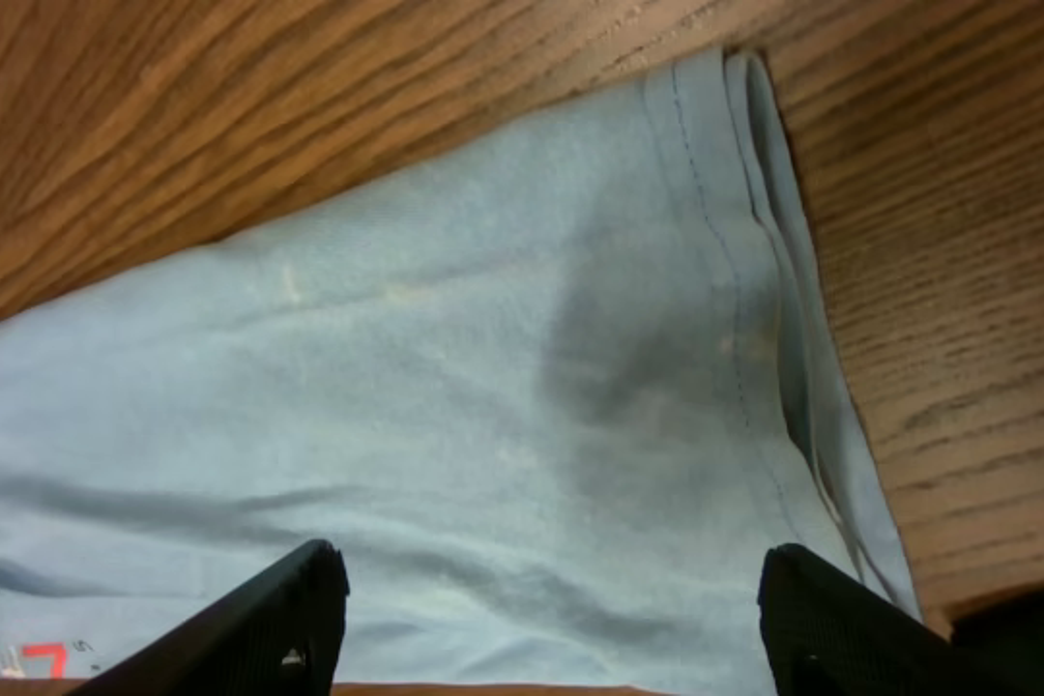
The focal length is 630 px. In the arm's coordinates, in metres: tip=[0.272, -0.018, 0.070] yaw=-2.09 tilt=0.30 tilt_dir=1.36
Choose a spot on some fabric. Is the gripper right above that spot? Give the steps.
Fabric: at (486, 376)
Going straight down, the gripper lands at: (641, 332)
Offset right in the image ≈ -0.043 m
Offset up in the image ≈ -0.021 m
Image right, in the arm's axes = (cos(yaw), sin(yaw)) = (cos(-2.09), sin(-2.09)) = (-0.496, -0.868)
Image up, in the arm's axes = (-sin(yaw), cos(yaw)) = (0.868, -0.496)
Move = offset right * image right + offset up * image up = -0.043 * (-0.496, -0.868) + (-0.021) * (0.868, -0.496) = (0.003, 0.048) m
New position = tip + move = (0.272, -0.018) + (0.003, 0.048) = (0.275, 0.030) m
Distance to move = sqrt(0.003^2 + 0.048^2) = 0.048 m
Lined up (within 0.02 m)? 0.048 >= 0.02, so no
